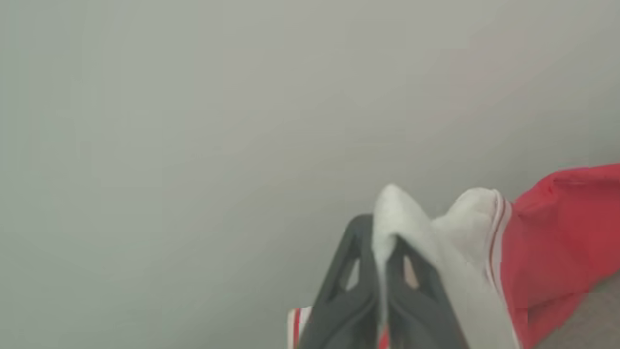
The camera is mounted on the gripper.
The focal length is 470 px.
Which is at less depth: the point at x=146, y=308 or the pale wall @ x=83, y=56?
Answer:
The pale wall @ x=83, y=56 is nearer the lens.
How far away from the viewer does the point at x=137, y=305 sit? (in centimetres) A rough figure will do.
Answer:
Roughly 45 cm.
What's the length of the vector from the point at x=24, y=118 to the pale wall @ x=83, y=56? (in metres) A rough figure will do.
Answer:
Looks like 0.06 m.
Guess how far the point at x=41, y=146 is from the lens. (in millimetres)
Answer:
Its depth is about 371 mm.
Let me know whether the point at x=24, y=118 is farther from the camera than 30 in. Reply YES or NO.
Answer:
NO.
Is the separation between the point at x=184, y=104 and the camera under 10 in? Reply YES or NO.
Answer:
NO.
